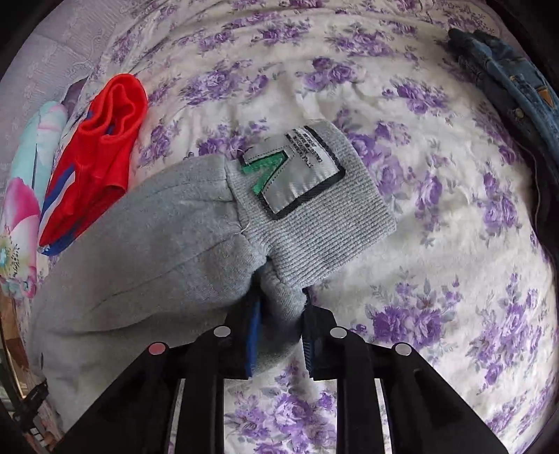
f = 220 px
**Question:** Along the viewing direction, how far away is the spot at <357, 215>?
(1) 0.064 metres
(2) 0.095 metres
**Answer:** 2

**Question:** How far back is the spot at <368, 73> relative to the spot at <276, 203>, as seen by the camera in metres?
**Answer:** 0.021 metres.

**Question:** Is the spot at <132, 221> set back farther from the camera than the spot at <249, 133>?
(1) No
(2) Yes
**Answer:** 1

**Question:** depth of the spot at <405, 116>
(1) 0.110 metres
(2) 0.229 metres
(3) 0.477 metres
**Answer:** 1

